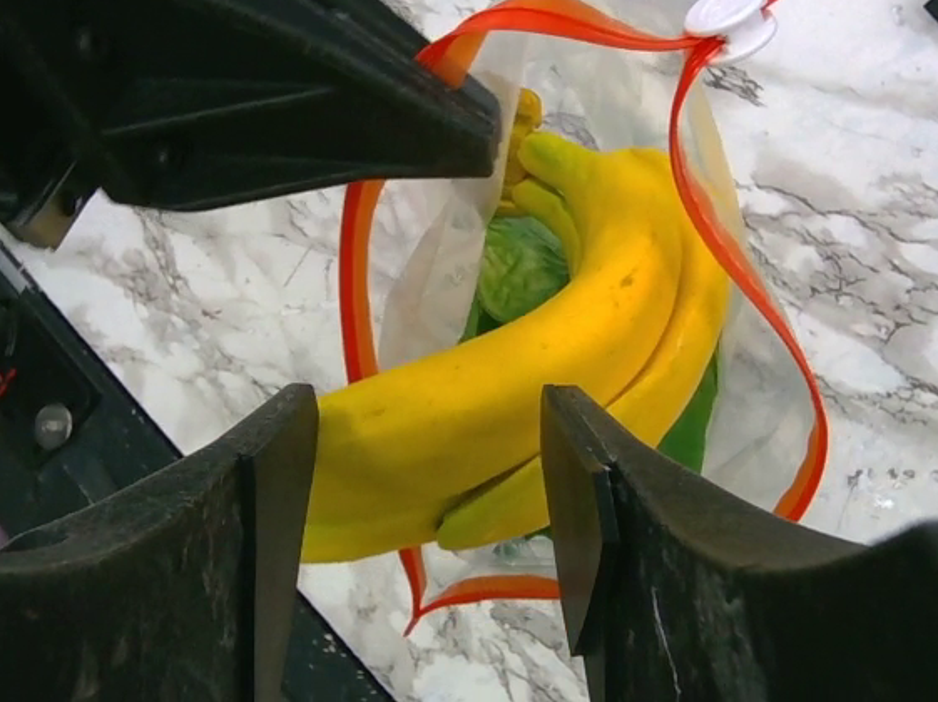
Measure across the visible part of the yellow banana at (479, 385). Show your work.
True span: about 12.6 cm
Edges: (343, 559), (647, 172)
Apparent span = sqrt((647 - 343)^2 + (559 - 172)^2) = 492 px
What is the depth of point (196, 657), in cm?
7.9
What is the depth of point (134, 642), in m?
0.064
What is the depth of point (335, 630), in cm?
40.6
